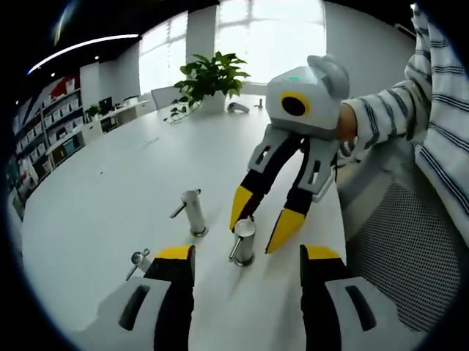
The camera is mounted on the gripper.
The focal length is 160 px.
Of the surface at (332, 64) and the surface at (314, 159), the surface at (332, 64) is higher.
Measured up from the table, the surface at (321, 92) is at 180 mm.
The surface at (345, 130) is 141 mm above the table.
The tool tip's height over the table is 65 mm.
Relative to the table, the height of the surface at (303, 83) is 185 mm.
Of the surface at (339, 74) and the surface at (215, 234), the surface at (339, 74) is higher.
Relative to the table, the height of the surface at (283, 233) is 62 mm.
